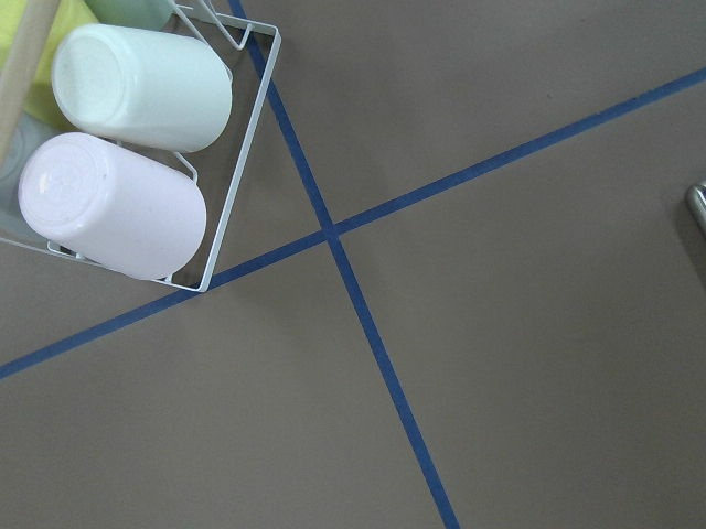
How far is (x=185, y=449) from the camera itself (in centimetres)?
39.8

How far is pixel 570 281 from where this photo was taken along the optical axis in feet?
1.287

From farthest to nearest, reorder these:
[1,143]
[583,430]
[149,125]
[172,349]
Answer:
[172,349] → [583,430] → [149,125] → [1,143]

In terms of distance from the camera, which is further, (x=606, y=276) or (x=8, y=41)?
(x=606, y=276)

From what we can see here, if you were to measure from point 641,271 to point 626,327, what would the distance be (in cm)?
4.5

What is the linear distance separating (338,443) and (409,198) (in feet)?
0.650

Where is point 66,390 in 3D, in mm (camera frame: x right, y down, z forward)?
(-230, 99, 410)

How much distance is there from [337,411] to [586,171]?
0.270 m

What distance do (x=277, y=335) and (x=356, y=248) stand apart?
93 millimetres

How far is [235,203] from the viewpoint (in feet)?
1.378

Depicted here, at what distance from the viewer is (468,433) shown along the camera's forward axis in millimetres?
384

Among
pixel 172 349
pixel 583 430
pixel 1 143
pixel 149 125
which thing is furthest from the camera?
pixel 172 349

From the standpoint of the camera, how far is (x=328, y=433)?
39.1cm

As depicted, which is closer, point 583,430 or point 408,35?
point 583,430

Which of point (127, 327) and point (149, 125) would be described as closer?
point (149, 125)

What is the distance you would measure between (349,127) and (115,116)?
0.640ft

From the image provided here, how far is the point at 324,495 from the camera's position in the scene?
15.19 inches

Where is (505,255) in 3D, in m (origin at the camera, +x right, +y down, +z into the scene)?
(0.118, -0.010, 0.398)

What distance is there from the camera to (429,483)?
0.382 m

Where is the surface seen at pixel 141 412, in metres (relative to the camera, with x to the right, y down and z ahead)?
(-0.167, 0.114, 0.404)

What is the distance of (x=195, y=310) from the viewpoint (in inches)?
16.19

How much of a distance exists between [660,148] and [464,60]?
0.553 ft

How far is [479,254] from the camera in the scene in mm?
400
